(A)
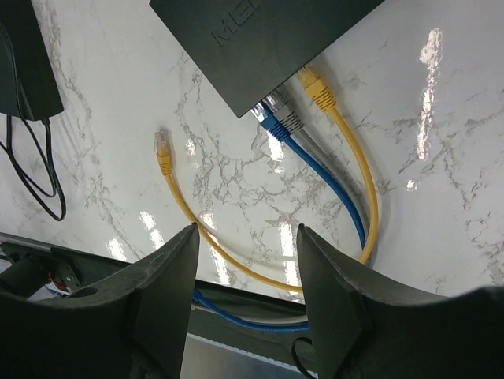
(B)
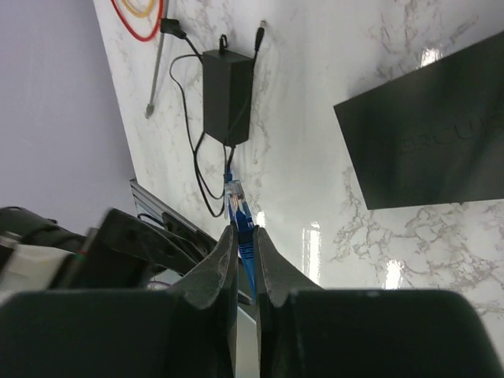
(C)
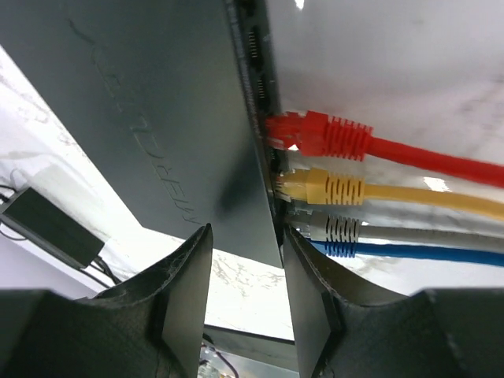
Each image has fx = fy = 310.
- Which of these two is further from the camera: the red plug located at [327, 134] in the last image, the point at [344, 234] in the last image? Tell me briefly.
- It's the point at [344, 234] in the last image.
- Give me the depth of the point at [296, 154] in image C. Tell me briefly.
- The point at [296, 154] in image C sits about 132 mm away.
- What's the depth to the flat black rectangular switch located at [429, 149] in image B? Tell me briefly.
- Approximately 221 mm.
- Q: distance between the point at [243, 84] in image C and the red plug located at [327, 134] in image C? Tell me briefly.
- About 32 mm.
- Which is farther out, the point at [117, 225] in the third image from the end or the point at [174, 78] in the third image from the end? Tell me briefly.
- Probably the point at [117, 225] in the third image from the end.
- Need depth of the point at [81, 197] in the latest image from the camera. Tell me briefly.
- 289 mm or so.
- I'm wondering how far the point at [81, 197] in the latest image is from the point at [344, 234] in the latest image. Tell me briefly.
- They're about 250 mm apart.
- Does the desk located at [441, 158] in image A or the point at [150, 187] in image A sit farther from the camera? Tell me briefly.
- I'd go with the point at [150, 187] in image A.
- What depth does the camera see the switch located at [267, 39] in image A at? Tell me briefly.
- Roughly 192 mm.
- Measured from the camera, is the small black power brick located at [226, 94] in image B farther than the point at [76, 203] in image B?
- No
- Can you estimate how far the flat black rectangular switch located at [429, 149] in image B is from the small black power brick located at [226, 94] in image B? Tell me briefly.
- It's about 225 mm.
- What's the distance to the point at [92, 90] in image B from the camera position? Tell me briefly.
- The camera is 766 mm from the point at [92, 90] in image B.
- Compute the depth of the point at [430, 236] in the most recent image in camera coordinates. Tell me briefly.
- Somewhere near 132 mm.
